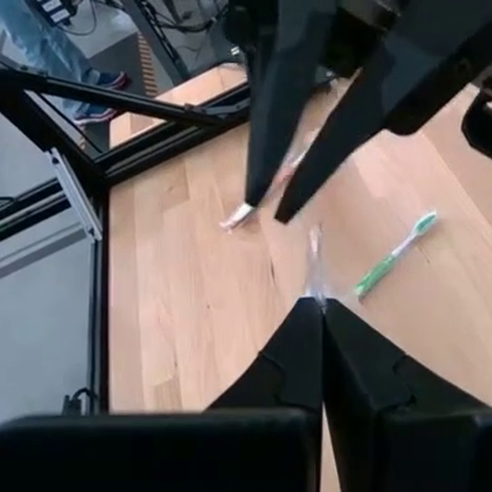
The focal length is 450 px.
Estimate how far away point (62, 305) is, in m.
1.855
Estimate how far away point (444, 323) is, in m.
0.427
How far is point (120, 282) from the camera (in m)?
0.614
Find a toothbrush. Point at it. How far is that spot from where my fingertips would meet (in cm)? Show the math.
Where the fingertips would meet: pixel (324, 318), depth ≈ 10.9 cm
Toothbrush: pixel (427, 220), depth ≈ 48.4 cm
Forward = object depth − fingertip depth = 48.4 − 10.9 = 37.5 cm
Right of the fingertips ≈ 14.9 cm
Down from the fingertips ≈ -4.3 cm
Straight-line distance = √(forward² + right² + down²) = √(37.5² + 14.9² + (-4.3)²) = 40.6 cm
